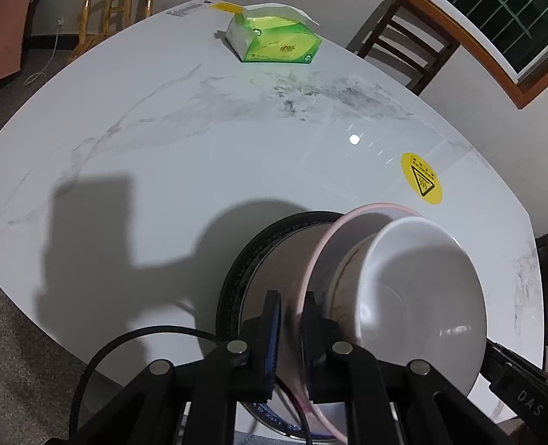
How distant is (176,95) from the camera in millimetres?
267

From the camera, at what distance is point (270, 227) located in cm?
19.2

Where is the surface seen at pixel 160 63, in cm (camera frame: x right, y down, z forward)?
(-16.9, -23.1, 28.6)

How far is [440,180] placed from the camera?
37.4cm

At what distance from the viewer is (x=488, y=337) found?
0.881ft

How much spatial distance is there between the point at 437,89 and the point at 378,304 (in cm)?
122.9

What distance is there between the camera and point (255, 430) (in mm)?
152

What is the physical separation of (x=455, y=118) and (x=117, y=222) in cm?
142.6

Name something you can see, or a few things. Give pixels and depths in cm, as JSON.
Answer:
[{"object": "patterned bowl", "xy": [342, 275], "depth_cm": 10.8}, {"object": "dark-rimmed blue-patterned plate", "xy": [246, 267], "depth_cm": 17.2}, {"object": "green tissue pack", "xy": [275, 43], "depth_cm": 31.4}, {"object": "yellow heat-warning sticker", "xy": [423, 183], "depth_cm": 34.7}, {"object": "white bowl", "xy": [423, 296], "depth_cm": 14.5}]

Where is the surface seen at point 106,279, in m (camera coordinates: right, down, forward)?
(-0.137, 0.044, 0.168)

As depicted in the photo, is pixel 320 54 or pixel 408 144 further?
pixel 320 54

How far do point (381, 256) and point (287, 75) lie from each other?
0.33 metres

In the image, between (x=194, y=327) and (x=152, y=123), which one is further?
(x=152, y=123)

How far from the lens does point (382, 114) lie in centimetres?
39.4

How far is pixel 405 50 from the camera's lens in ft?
2.62

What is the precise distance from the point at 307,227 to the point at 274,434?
17.8 centimetres

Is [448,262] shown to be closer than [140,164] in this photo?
Yes

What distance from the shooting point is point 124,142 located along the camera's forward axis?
0.22 meters
